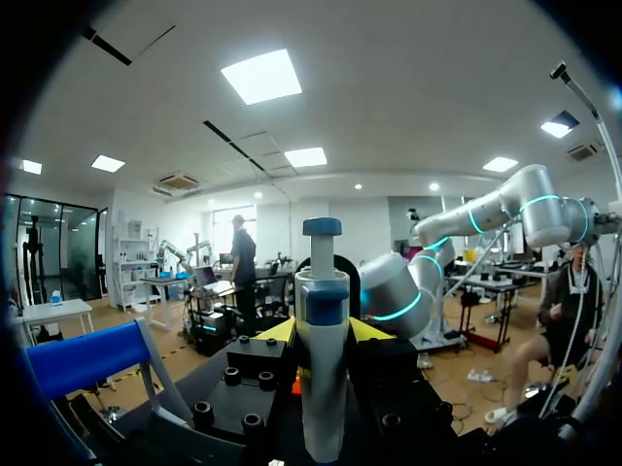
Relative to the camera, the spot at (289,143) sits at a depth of 263.2 cm.
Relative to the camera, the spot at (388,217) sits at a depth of 526.1 cm.
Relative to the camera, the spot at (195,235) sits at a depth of 274.0 cm.
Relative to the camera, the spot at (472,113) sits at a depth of 156.7 cm.
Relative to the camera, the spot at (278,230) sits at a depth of 550.6 cm.
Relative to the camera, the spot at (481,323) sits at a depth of 214.8 cm.
